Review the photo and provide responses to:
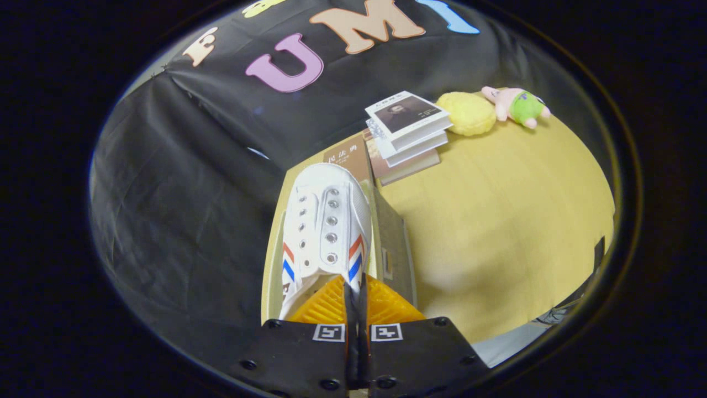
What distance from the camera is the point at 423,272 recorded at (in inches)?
12.21

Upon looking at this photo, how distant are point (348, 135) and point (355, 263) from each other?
0.862 m

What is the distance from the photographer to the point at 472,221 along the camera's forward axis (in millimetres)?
307

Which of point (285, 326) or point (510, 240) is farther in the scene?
point (510, 240)

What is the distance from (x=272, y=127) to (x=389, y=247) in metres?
0.909

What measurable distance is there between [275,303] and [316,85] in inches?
34.55

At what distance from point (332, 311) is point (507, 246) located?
32.8 centimetres

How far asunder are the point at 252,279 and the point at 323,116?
952mm

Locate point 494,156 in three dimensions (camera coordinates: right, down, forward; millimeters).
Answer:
(331, -139, 334)

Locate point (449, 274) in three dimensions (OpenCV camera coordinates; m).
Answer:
(0.168, 0.144, 0.282)

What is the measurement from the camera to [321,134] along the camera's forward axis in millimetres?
853

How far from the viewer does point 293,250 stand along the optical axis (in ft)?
0.447

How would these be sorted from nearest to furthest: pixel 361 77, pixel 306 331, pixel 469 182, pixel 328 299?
pixel 306 331 < pixel 328 299 < pixel 469 182 < pixel 361 77

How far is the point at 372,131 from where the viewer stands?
0.505 meters

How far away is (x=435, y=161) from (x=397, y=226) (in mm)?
227

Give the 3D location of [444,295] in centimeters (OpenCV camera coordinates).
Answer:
(15.7, 18.6, 26.4)

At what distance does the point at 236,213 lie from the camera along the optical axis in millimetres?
737

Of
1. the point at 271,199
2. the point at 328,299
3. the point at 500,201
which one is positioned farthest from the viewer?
the point at 271,199

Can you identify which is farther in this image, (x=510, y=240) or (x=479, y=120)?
(x=479, y=120)

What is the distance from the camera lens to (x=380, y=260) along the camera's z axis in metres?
0.194

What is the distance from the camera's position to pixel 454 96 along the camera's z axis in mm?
367

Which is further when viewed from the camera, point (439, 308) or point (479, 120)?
point (479, 120)

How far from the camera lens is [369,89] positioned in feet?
2.079
